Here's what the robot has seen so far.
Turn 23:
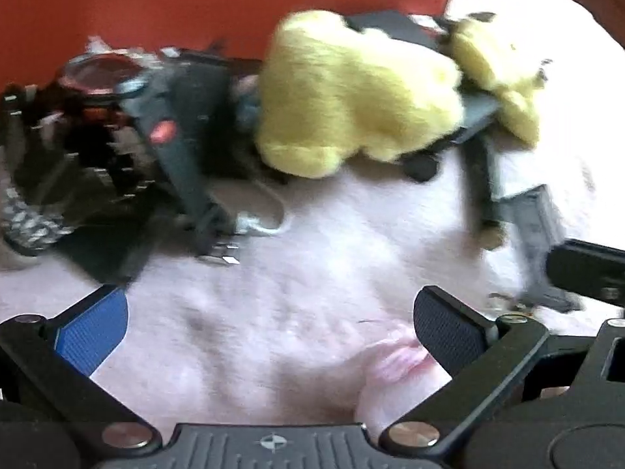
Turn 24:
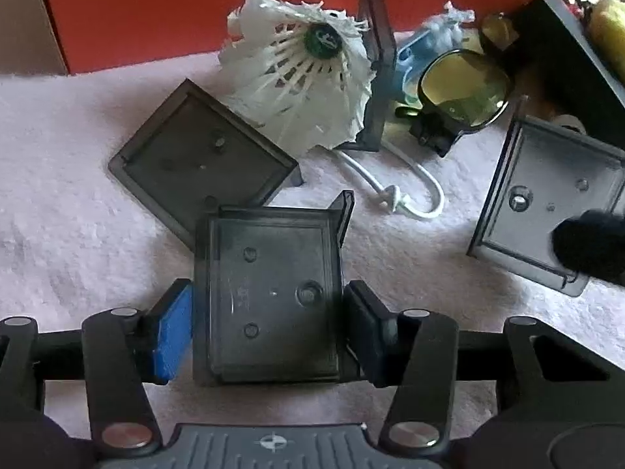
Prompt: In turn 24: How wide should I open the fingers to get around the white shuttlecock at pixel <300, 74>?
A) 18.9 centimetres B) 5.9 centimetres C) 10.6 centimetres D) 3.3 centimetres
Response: B

